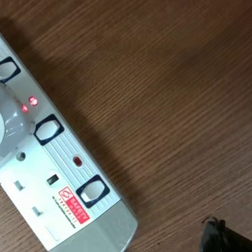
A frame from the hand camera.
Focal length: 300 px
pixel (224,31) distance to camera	0.24m
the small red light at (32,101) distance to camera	0.21m
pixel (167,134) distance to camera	0.24m
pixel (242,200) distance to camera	0.24m
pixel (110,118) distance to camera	0.23m
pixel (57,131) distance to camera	0.21m
